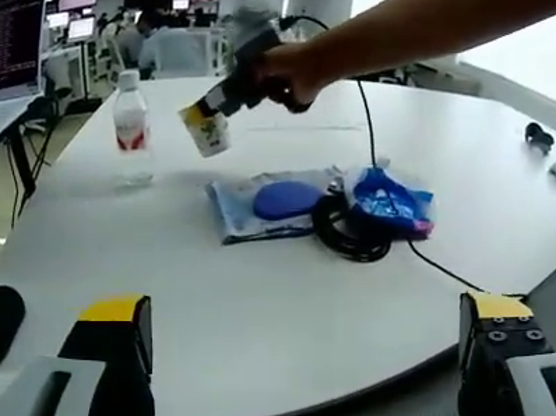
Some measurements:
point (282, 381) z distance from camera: 22 cm
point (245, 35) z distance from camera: 31 cm
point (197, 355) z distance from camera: 23 cm
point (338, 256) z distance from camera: 35 cm
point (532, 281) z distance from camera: 31 cm
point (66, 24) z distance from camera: 230 cm
